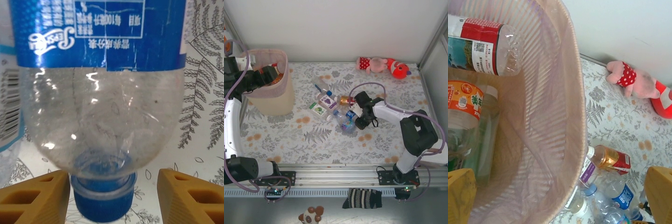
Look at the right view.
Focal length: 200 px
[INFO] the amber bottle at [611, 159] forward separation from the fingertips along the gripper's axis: 32.1 centimeters.
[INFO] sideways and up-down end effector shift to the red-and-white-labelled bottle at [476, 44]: Left 8.9 centimeters, then up 4.0 centimeters.
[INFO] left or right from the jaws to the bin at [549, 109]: Left.
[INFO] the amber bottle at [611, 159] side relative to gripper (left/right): Right.
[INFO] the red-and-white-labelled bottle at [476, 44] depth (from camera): 20.8 centimeters.
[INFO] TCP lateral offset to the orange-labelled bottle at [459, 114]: Left 11.5 centimeters.
